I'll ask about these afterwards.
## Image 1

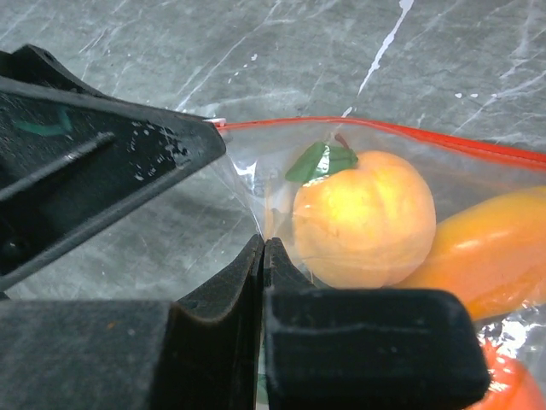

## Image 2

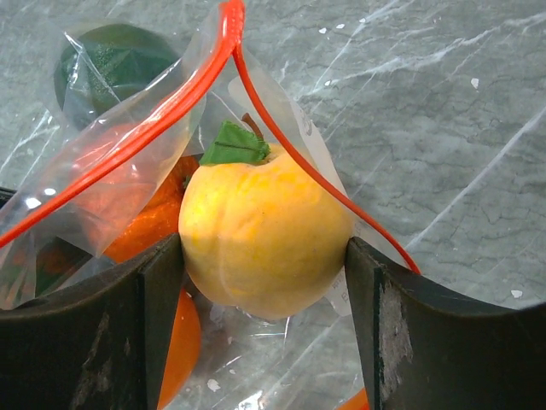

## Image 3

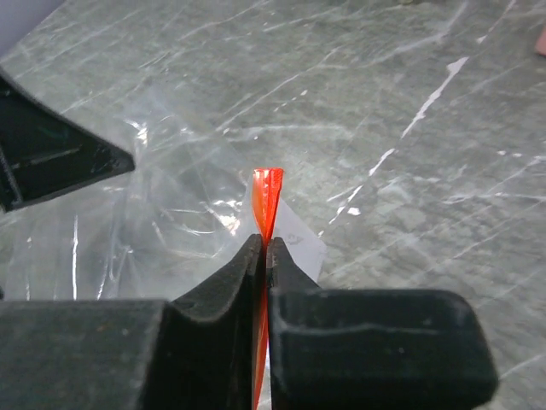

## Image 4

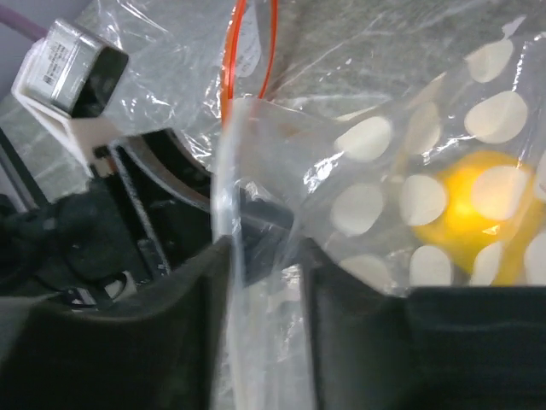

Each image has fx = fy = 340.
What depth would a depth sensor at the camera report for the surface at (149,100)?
386 mm.
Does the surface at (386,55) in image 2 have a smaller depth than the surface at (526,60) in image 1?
Yes.
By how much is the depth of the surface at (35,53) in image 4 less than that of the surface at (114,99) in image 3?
210 mm.
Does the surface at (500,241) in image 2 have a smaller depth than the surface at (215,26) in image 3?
Yes.
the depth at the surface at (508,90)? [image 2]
170 mm.
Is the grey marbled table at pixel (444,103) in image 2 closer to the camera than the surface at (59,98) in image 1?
No.
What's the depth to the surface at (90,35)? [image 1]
357 mm.
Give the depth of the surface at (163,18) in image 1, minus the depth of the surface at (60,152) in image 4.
-75 mm.
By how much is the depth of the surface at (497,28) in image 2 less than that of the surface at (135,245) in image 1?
130 mm.
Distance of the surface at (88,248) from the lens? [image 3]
304 mm.
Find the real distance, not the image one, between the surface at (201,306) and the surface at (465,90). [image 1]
261 mm.
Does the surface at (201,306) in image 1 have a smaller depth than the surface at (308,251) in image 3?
Yes.
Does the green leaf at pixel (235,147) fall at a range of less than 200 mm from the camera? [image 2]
Yes.
